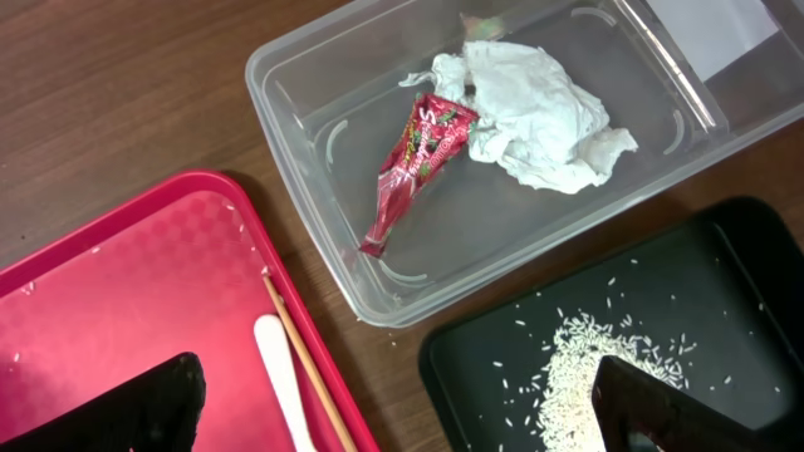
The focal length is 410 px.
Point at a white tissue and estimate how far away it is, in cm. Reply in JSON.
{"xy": [543, 133], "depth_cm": 27.4}
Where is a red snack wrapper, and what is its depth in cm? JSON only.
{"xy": [442, 119], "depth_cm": 31.6}
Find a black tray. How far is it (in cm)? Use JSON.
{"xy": [719, 268], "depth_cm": 31.1}
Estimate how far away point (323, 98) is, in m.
0.324
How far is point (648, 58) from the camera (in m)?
0.342
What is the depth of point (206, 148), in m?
0.349
